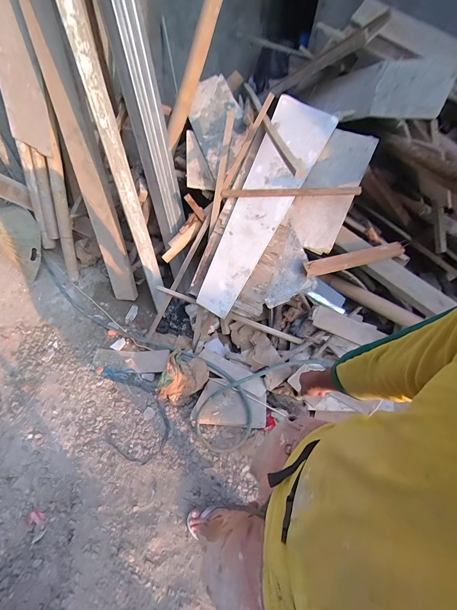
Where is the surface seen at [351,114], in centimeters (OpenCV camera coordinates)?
(47.5, -73.4, 109.7)

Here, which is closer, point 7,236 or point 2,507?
point 2,507

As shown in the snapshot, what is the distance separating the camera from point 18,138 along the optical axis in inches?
47.94

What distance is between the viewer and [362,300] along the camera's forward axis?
4.180 feet

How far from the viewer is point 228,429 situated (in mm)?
1237

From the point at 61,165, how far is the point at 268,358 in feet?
4.193

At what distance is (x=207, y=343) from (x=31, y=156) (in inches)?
45.95

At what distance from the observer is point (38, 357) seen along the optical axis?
55.19 inches

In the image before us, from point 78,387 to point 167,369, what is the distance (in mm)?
435

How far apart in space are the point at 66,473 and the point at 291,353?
1028mm

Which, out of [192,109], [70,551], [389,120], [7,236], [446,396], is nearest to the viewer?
[446,396]

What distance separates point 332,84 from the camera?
4.262 ft

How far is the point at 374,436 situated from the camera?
0.906ft

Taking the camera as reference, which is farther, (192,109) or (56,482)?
(192,109)

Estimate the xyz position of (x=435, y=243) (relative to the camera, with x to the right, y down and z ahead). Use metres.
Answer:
(0.888, -0.265, 1.220)

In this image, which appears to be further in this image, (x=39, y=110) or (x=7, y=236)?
(x=7, y=236)

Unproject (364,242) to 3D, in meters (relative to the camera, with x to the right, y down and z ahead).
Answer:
(0.587, -0.270, 1.226)

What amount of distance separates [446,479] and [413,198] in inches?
50.28

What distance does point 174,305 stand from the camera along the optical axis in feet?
4.862

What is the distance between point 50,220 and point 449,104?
1.710 metres

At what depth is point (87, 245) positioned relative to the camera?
1.642m

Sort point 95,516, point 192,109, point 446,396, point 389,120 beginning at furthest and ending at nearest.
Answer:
point 192,109 → point 389,120 → point 95,516 → point 446,396

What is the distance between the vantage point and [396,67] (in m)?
0.990
